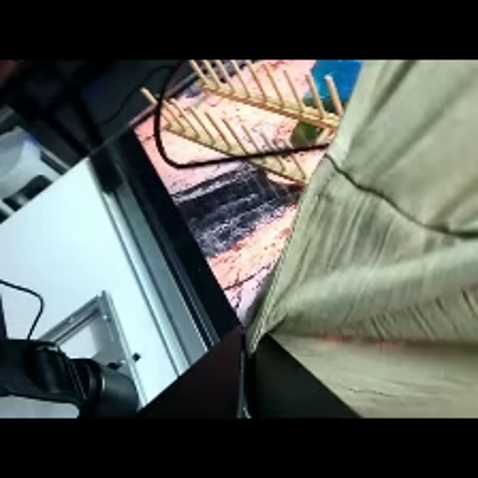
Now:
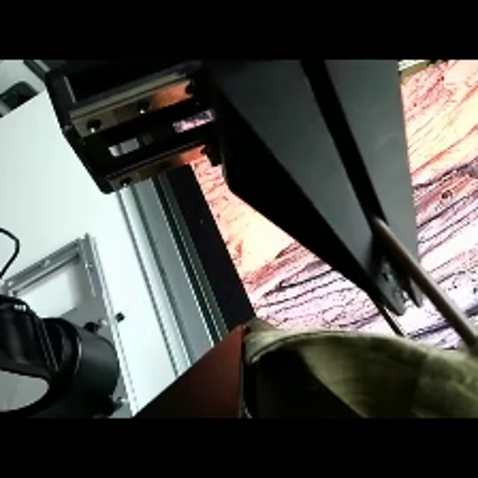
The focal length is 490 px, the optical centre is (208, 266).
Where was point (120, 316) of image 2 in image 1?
[136, 356]
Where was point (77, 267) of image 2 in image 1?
[98, 320]
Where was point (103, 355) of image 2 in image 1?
[124, 387]
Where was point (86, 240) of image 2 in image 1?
[103, 296]
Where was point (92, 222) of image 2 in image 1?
[109, 282]
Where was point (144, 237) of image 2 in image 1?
[152, 289]
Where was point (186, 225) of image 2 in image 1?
[187, 275]
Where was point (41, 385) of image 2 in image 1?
[72, 409]
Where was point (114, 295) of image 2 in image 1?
[130, 340]
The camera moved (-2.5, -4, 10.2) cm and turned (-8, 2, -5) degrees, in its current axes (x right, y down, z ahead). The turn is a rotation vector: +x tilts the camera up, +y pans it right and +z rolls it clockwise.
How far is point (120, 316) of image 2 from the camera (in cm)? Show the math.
In image 1: (136, 356)
Lens distortion: small
With the camera's turn undone = (136, 356) rotated by (8, -2, 5) degrees = (115, 280)
Disparity in y = 280 - 316 = -36 px
Pixels from centre = 280 - 266 = 14 px
Depth = (focal length * move down - pixels from centre * move ahead) / disparity = (490 * (-4) - 14 * 10.2) / (-36) = (-1960 - 142.8) / (-36) = -2102.8 / (-36) = 58.4 cm
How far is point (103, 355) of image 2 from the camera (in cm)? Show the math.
In image 1: (124, 387)
Lens distortion: small
With the camera's turn undone = (124, 387) rotated by (8, -2, 5) degrees = (101, 309)
Disparity in y = 309 - 355 = -46 px
Pixels from centre = 309 - 266 = 43 px
Depth = (focal length * move down - pixels from centre * move ahead) / disparity = (490 * (-4) - 43 * 10.2) / (-46) = (-1960 - 438.6) / (-46) = -2398.6 / (-46) = 52.1 cm
